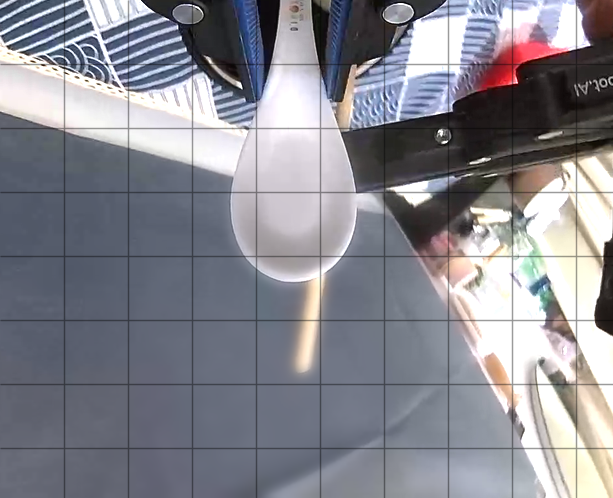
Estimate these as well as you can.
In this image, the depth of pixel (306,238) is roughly 0.118 m.
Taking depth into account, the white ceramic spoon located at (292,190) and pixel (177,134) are 0.284 m apart.
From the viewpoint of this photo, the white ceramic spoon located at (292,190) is 0.118 m away.
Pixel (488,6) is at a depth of 0.362 m.
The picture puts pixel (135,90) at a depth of 0.293 m.
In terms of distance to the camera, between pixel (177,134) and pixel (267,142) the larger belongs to pixel (177,134).
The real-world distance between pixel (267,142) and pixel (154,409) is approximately 0.181 m.
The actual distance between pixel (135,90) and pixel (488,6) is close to 0.392 m.
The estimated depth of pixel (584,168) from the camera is 0.990 m.
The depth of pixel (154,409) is 0.214 m.
